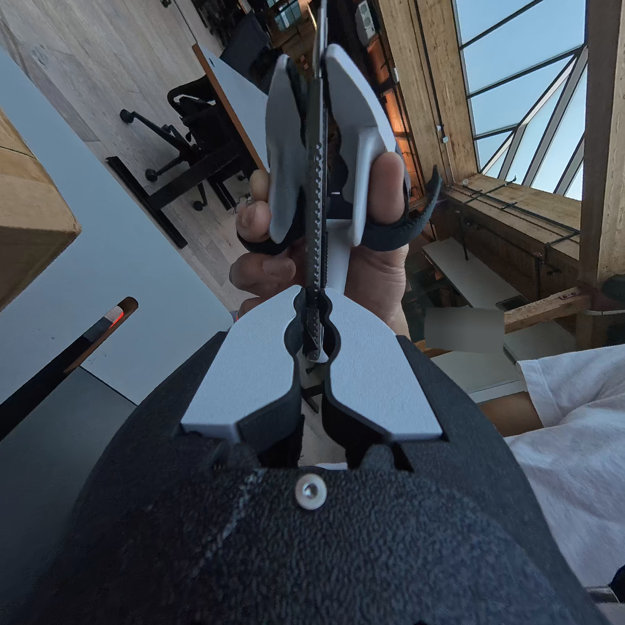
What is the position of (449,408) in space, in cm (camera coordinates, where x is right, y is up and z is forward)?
(3.6, -2.5, 6.9)

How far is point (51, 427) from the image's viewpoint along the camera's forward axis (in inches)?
9.61

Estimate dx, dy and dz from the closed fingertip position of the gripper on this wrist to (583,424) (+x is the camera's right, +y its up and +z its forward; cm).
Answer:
(26.9, -12.2, 11.7)

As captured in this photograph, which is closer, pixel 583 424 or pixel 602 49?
pixel 583 424

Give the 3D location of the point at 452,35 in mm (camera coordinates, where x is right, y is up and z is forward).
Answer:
(2660, 5262, 4989)

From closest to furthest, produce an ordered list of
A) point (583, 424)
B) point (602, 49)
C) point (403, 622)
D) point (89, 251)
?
point (403, 622) < point (583, 424) < point (89, 251) < point (602, 49)

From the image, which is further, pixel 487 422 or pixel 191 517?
pixel 487 422

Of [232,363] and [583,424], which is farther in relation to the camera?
[583,424]

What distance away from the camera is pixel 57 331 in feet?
0.91

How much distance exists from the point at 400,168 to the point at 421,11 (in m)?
7.43

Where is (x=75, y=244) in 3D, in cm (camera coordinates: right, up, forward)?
(-29.5, 8.5, 32.7)

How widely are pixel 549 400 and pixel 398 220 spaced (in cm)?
33.8

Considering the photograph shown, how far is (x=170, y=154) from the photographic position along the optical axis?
77.90 inches

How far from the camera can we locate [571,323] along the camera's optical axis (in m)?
3.80

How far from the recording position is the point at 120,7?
7.018 feet

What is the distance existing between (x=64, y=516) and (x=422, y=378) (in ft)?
1.09

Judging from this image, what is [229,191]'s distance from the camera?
2779 mm

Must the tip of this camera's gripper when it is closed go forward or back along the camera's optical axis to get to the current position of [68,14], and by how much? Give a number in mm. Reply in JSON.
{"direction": "forward", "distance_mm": 1428}

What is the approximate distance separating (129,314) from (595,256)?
3544 millimetres

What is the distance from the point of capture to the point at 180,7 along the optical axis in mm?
3575

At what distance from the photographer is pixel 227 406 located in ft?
0.22

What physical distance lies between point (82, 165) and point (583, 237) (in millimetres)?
3590

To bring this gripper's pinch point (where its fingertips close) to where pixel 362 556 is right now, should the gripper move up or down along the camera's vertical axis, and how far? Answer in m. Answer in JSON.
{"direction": "down", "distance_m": 0.050}

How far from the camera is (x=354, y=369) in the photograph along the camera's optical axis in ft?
0.26

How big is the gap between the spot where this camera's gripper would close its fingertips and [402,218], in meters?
0.06

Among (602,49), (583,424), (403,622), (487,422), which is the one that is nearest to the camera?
(403,622)

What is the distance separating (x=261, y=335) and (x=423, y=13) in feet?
24.68
